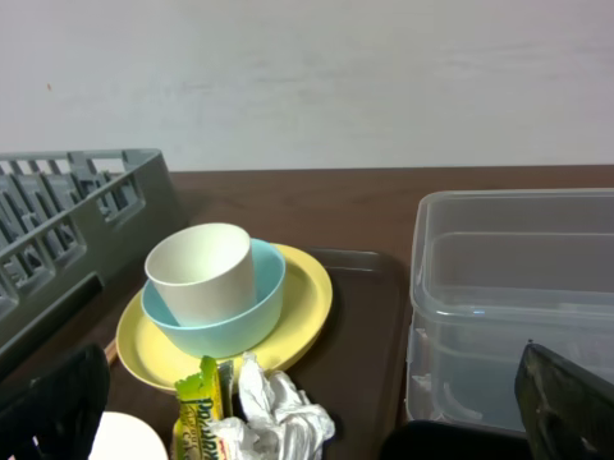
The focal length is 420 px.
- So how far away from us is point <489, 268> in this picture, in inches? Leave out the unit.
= 12.8
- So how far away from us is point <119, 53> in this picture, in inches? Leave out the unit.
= 24.7
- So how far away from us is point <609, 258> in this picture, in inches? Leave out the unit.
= 11.7
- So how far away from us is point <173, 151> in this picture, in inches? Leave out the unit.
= 27.4
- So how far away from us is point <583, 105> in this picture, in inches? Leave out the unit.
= 19.3
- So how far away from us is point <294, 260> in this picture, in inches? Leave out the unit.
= 16.1
